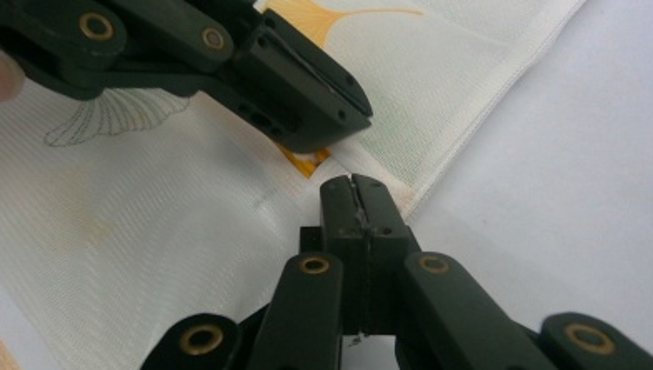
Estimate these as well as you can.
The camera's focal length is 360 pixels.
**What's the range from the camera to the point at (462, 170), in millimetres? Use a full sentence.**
Along the camera's viewing axis, the point at (462, 170) is 116 mm out.

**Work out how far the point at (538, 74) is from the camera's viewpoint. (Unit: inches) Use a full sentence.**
From where the picture was taken, the point at (538, 74) is about 5.0 in away.

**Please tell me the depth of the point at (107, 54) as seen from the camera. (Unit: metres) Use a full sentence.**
Looking through the camera, the point at (107, 54) is about 0.063 m away.

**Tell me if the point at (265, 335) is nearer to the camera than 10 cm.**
Yes.

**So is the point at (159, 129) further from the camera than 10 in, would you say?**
No.

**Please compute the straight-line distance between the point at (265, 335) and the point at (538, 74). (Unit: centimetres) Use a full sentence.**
distance from the point at (265, 335) to the point at (538, 74) is roughly 12.7 cm

